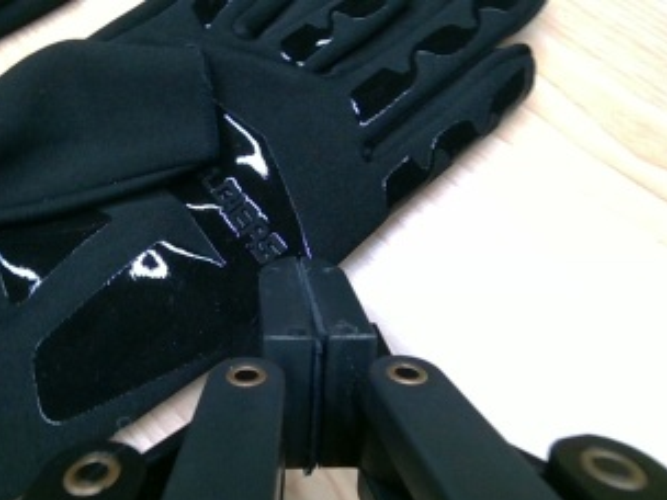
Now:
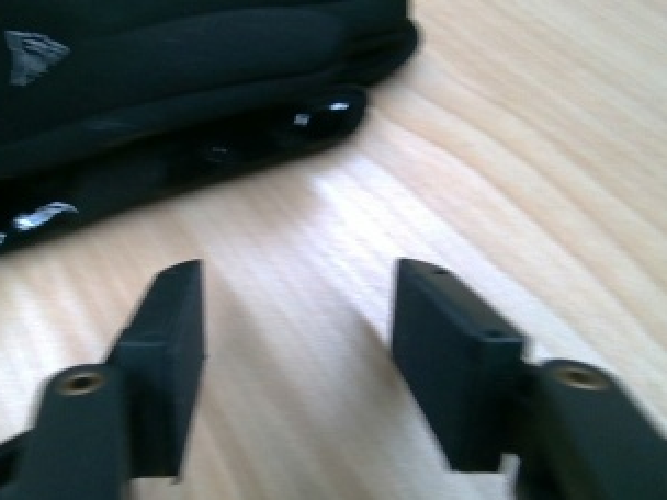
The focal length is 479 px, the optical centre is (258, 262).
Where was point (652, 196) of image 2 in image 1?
out of view
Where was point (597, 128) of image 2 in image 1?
out of view
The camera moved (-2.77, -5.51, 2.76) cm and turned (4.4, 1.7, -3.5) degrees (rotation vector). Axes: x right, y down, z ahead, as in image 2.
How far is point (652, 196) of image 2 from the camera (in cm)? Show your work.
Same point in image 1: out of view, so can't triangulate
Depth ≈ 13.1 cm
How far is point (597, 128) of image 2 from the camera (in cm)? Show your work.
Same point in image 1: out of view, so can't triangulate
Depth ≈ 14.2 cm
